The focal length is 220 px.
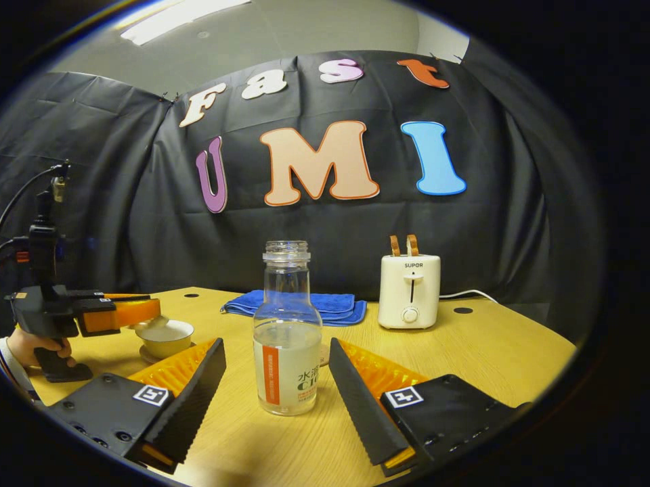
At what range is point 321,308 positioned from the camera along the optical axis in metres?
0.485

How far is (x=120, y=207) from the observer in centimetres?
75.4

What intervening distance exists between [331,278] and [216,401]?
1.709 ft

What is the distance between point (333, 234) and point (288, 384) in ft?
1.769

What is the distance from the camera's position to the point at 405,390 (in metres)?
0.070

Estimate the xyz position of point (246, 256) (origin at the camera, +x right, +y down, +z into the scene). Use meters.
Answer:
(-0.275, 0.053, 0.731)

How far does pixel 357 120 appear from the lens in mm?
626

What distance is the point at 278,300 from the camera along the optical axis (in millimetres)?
157

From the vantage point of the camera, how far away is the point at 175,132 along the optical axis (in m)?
0.843

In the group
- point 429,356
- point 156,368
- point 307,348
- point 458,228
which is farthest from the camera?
point 458,228

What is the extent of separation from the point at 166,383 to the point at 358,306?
0.491 meters

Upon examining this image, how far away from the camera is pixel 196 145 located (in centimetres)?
79.4

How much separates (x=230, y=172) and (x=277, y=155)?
0.213 meters

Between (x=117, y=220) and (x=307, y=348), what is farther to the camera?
(x=117, y=220)

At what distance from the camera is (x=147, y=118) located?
80.7cm

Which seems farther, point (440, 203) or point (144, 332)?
point (440, 203)

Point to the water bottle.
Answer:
(287, 338)

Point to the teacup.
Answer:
(164,337)

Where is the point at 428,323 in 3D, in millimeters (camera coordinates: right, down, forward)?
(208, 169, 360)
